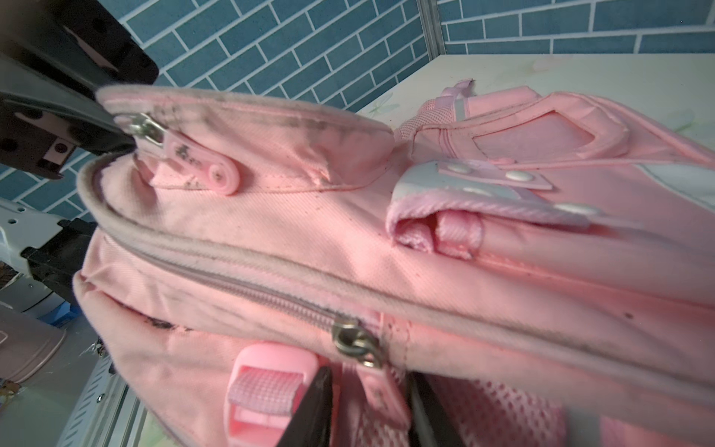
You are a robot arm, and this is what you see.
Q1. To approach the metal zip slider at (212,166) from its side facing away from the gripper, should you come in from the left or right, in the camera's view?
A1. left

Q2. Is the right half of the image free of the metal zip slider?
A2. yes

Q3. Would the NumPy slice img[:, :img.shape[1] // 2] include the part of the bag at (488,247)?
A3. no

